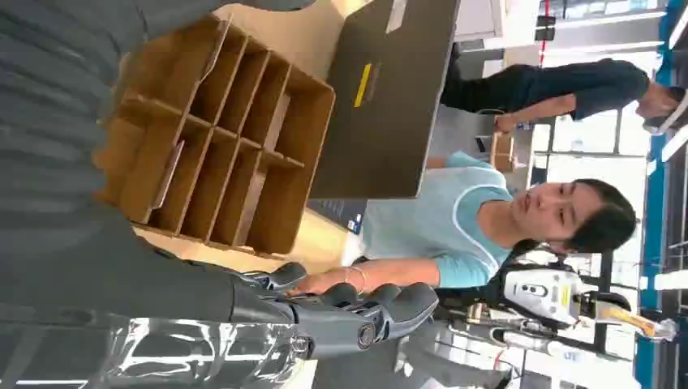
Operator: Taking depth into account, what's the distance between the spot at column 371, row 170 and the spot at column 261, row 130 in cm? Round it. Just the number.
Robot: 15
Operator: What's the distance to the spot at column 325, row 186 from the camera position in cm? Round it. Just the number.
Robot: 50
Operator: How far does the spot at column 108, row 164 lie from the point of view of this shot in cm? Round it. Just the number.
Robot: 31
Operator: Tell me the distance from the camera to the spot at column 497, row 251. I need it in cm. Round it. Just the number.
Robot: 88
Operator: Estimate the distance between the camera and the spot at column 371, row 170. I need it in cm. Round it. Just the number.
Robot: 44
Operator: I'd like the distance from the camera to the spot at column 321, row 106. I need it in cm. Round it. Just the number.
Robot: 41
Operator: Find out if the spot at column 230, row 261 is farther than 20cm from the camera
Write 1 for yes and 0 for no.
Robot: 1
